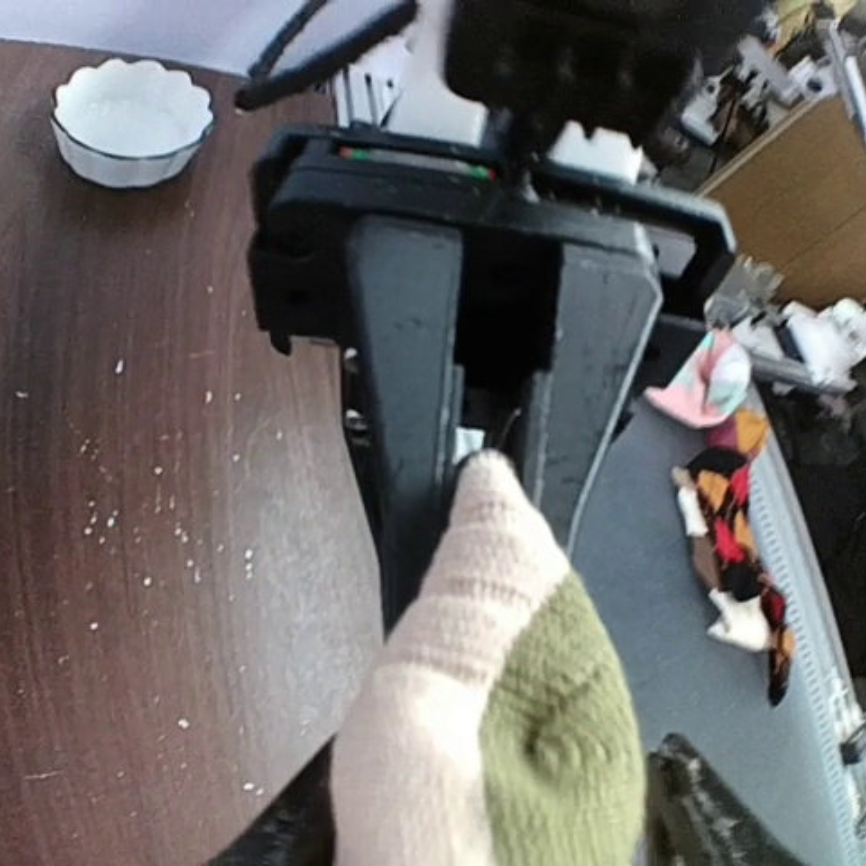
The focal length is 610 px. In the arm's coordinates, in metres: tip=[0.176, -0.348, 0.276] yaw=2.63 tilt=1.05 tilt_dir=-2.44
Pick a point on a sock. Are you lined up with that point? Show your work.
Sock: pixel (489, 749)
Going straight down, the gripper lands at: (256, 752)
Error right in the picture ≈ -0.022 m, ignoring height (the point only appears right of the landing spot because of the viewpoint)
Error up in the picture ≈ 0.001 m
Picture right, in the arm's axes = (cos(yaw), sin(yaw)) = (cos(2.63), sin(2.63)) = (-0.872, 0.490)
Picture up, in the arm's axes = (-sin(yaw), cos(yaw)) = (-0.490, -0.872)
Move = error right · picture right + error up · picture up = -0.022 · (-0.872, 0.490) + 0.001 · (-0.490, -0.872) = (0.019, -0.012) m
New position = tip + move = (0.176, -0.348) + (0.019, -0.012) = (0.195, -0.360) m
Length of the move = √(0.019² + (-0.012)²) = 0.022 m
Lined up (within 0.02 m)? 0.022 ≥ 0.02, so no
